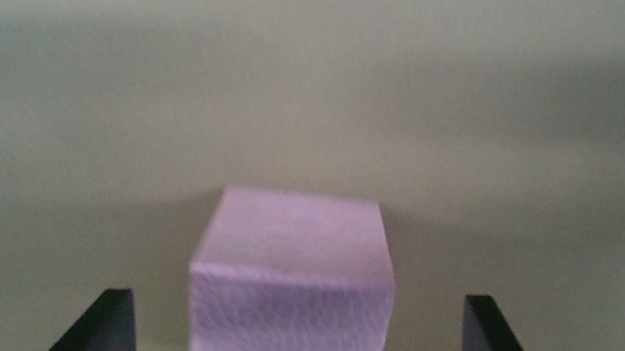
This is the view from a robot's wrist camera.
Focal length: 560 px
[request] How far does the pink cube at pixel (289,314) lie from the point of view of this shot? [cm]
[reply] 16.1 centimetres
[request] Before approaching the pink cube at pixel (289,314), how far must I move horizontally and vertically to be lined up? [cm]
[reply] left by 0.3 centimetres, then up by 0.4 centimetres
